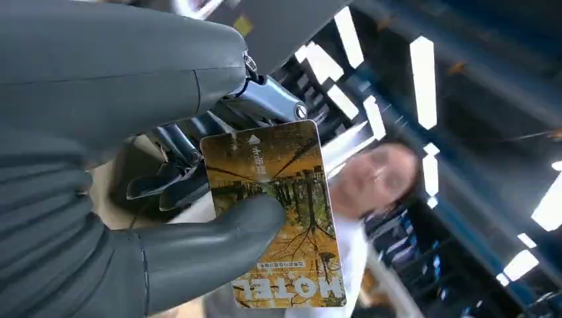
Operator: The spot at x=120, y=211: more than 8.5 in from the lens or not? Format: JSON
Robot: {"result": true}
